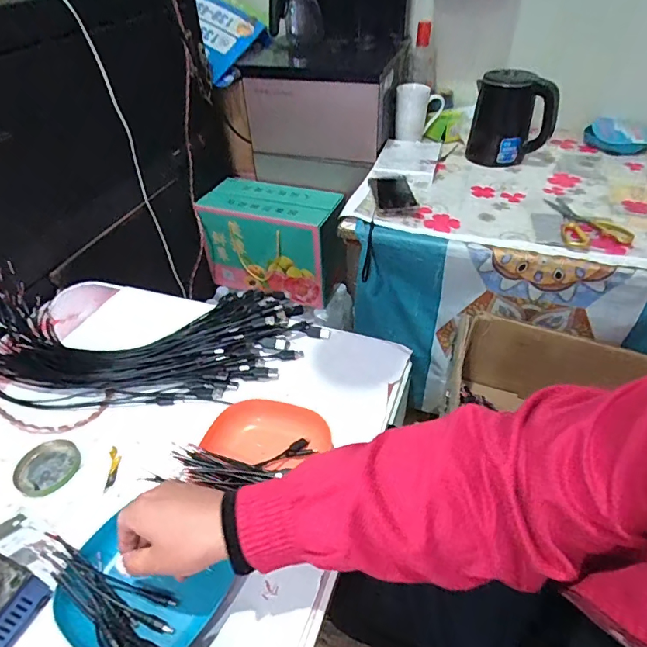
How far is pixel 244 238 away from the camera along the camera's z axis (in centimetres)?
106.8

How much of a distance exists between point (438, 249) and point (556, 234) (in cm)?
19.9

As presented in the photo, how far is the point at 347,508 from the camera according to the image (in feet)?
1.07

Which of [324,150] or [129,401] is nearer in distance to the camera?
[129,401]

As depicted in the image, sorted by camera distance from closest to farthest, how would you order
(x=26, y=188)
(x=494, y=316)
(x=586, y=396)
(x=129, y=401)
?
1. (x=586, y=396)
2. (x=129, y=401)
3. (x=26, y=188)
4. (x=494, y=316)

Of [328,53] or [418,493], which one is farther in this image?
[328,53]

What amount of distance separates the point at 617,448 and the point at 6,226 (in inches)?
31.32

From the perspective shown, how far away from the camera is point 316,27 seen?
1.06 m

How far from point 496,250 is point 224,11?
884 mm

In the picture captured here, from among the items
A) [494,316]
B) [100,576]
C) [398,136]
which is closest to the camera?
[100,576]

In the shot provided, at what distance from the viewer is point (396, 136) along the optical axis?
108.3 cm

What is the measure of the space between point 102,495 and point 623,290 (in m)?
0.79

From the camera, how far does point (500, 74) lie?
91.1 centimetres

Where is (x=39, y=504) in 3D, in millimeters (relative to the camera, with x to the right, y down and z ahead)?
(-304, 194, 481)

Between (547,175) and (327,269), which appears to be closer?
(547,175)

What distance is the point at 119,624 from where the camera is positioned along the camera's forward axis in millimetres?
376

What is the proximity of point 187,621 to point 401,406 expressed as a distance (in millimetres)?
630

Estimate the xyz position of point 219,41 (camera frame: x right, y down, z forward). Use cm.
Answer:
(-24.8, -67.6, 109.6)

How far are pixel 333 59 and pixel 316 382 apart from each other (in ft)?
2.94

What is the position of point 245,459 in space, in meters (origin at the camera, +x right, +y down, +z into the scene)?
(-0.088, 0.154, 0.507)

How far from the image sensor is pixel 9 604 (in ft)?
1.22

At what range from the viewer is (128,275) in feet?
2.95

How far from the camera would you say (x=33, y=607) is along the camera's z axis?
392mm
